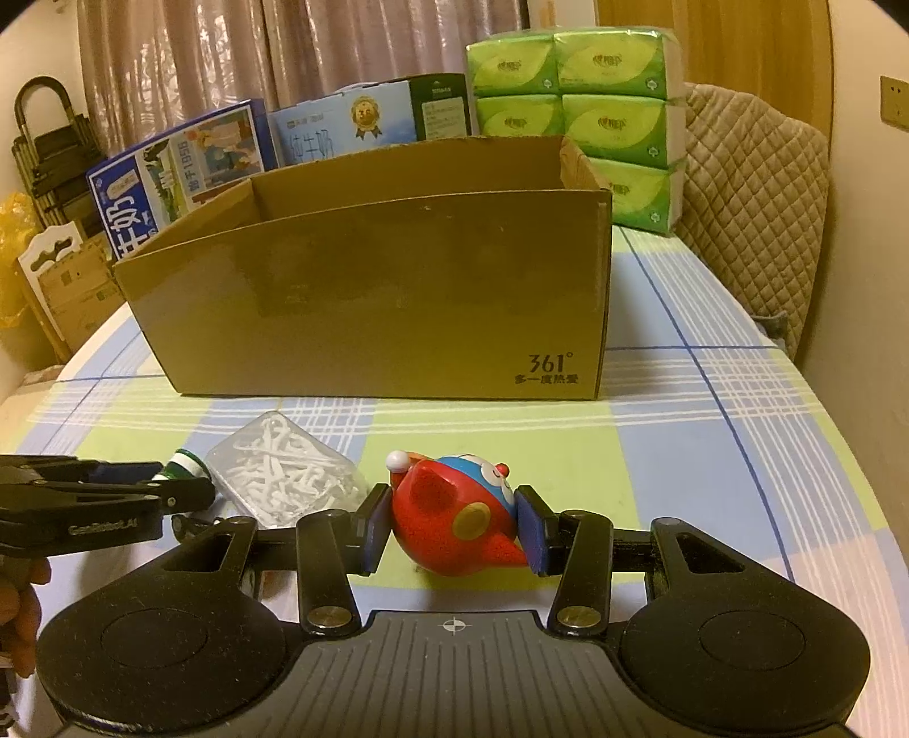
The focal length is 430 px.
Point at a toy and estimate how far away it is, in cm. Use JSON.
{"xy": [453, 506], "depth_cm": 11.5}
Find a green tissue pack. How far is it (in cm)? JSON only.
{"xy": [597, 60], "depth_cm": 34.0}
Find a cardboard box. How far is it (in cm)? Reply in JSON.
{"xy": [449, 267], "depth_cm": 20.2}
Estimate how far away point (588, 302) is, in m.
0.204
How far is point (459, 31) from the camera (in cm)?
98.9
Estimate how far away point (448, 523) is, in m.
0.115
